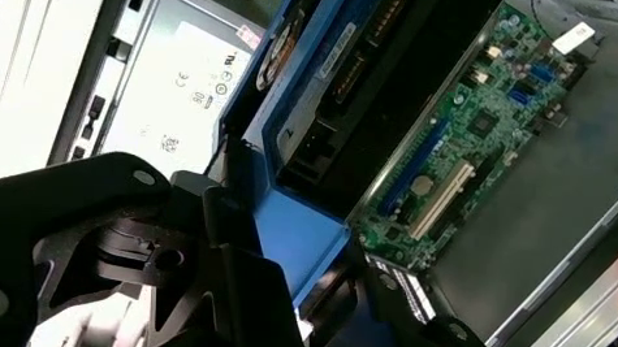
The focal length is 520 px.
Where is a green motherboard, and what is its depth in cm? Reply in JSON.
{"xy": [505, 98], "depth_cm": 44.3}
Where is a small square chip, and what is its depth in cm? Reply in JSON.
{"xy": [485, 121], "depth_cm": 45.2}
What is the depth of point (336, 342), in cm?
12.1
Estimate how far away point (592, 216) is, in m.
0.344
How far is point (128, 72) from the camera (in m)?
0.293
